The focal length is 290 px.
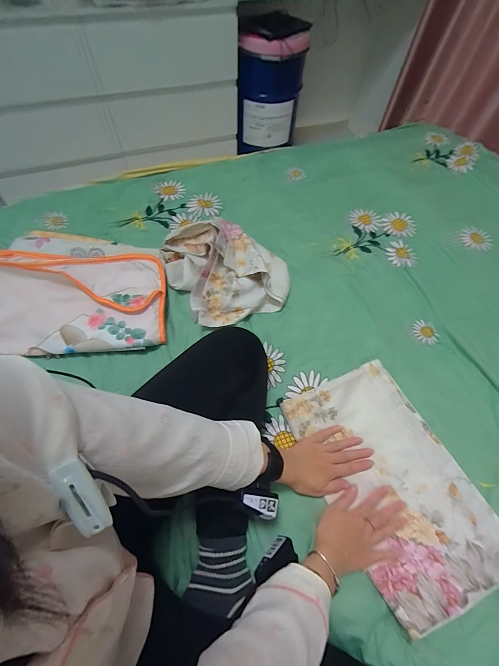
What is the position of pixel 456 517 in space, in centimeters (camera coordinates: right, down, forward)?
(33.8, 30.0, 47.4)

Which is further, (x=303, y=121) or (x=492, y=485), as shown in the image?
(x=303, y=121)

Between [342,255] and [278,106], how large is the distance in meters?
1.25

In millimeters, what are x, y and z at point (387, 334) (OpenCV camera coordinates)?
(309, 4, 649)

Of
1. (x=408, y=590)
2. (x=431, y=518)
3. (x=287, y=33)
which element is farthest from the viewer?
(x=287, y=33)

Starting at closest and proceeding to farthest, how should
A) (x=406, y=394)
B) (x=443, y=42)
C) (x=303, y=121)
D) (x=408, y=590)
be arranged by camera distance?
1. (x=408, y=590)
2. (x=406, y=394)
3. (x=443, y=42)
4. (x=303, y=121)

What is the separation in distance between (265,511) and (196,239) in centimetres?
55.3

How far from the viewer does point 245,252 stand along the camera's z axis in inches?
26.33

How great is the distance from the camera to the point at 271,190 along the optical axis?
0.86 meters

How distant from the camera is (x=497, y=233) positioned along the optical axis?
2.661ft

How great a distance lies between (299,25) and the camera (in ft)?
4.11

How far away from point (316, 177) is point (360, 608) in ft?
3.35

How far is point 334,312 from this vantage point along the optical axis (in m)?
0.66

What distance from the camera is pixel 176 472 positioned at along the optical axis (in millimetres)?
312

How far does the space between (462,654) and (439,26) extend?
7.258ft

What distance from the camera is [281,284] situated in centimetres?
68.1

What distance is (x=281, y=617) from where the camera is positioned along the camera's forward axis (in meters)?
0.33

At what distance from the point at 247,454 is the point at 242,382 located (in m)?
0.13

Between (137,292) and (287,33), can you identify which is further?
(287,33)

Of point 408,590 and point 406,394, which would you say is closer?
point 408,590

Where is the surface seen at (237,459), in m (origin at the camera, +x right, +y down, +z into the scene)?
(-0.015, 0.164, 0.378)

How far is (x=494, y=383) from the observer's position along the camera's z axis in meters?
0.59

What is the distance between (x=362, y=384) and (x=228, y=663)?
1.438 feet
